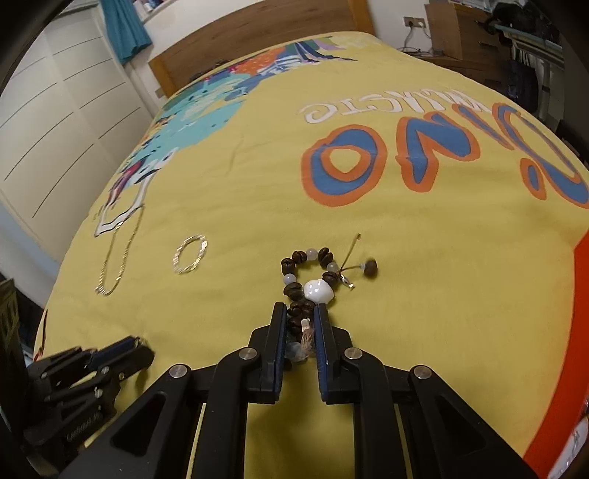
| the point at [231, 188]/the point at [340, 63] farther from lens | The point at [340, 63] |
| the point at [125, 223] or the point at [381, 145] nearer camera | The point at [381, 145] |
| measured depth of the point at [237, 390] | 57 mm |
| deeper object, the point at [194, 112] vs the point at [126, 218] | The point at [194, 112] |
